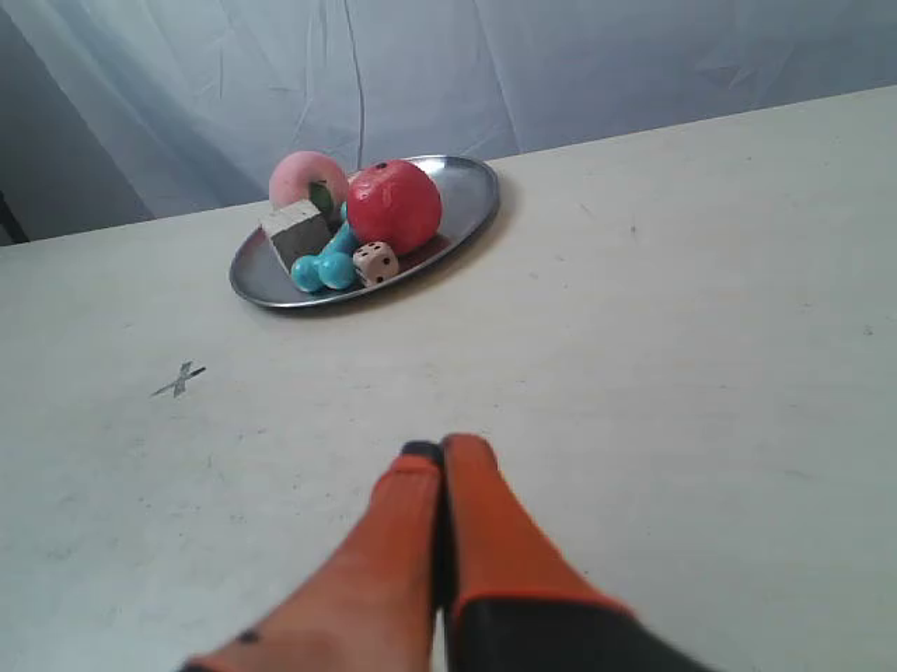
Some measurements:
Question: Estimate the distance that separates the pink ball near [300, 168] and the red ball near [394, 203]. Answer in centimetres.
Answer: about 14.8 centimetres

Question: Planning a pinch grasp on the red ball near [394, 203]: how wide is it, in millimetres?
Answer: about 79 millimetres

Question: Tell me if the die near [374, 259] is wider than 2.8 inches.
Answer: nope

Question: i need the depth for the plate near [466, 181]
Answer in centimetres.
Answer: about 67.8 centimetres

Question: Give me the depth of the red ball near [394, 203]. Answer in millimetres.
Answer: about 555 millimetres

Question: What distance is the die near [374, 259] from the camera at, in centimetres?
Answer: about 53.9 centimetres

